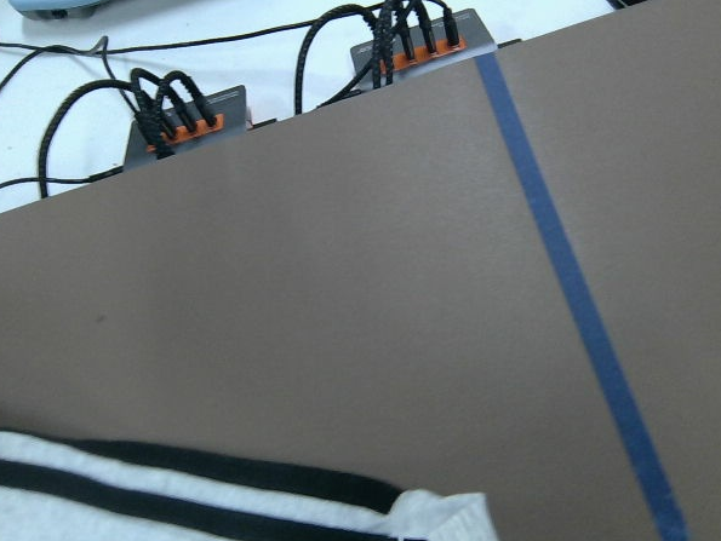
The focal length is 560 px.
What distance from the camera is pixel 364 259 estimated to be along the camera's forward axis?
0.840 ft

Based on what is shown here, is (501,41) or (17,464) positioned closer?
(17,464)

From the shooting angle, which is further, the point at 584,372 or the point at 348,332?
the point at 348,332

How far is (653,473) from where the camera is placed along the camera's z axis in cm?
20.5

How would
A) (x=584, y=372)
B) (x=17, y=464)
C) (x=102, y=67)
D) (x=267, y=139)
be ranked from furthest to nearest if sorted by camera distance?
1. (x=102, y=67)
2. (x=267, y=139)
3. (x=17, y=464)
4. (x=584, y=372)

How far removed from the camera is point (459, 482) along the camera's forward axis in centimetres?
21.6

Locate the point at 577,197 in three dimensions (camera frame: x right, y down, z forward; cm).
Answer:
(9.5, -3.2, 24.7)

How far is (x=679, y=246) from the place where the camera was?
0.758ft

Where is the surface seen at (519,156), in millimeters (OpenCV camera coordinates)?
(73, -52, 259)

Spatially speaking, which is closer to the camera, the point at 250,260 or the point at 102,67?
the point at 250,260

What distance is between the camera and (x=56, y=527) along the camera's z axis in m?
0.236

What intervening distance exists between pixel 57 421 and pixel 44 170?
154 millimetres

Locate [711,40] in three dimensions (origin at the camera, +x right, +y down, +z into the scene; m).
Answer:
(0.163, -0.107, 0.261)

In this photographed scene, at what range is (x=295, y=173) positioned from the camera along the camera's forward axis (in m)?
0.279

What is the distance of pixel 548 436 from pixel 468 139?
13.8cm

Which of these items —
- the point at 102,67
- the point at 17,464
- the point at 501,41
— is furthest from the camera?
the point at 102,67

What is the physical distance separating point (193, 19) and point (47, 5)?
0.133m

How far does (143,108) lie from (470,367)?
0.797ft

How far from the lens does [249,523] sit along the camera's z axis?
223 millimetres

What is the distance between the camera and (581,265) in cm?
23.6

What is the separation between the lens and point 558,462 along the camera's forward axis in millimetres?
212

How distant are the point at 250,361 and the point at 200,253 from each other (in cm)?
6.2

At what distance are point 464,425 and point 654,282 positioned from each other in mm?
96
